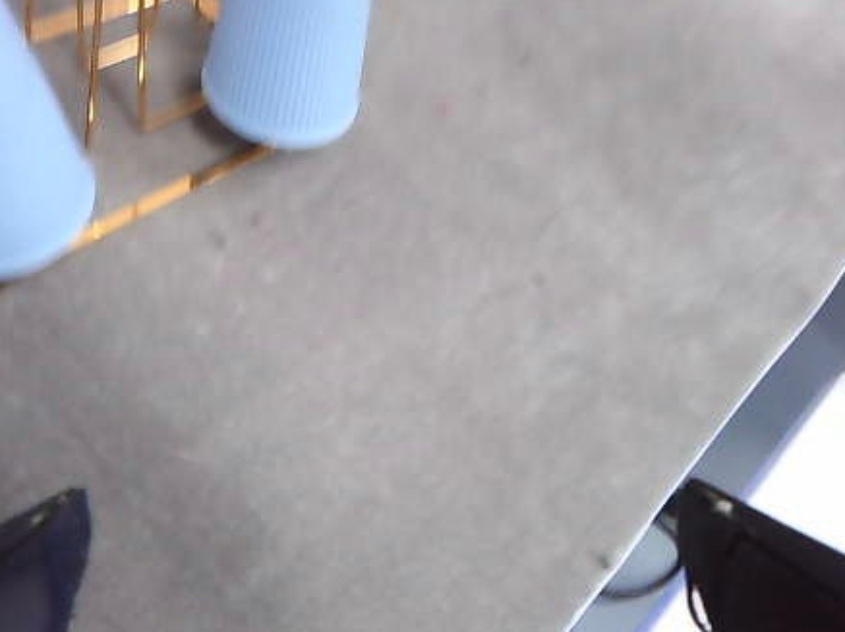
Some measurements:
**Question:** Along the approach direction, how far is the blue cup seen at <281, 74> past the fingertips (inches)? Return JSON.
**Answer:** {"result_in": 12.5}

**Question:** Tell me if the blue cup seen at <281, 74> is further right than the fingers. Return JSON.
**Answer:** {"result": false}

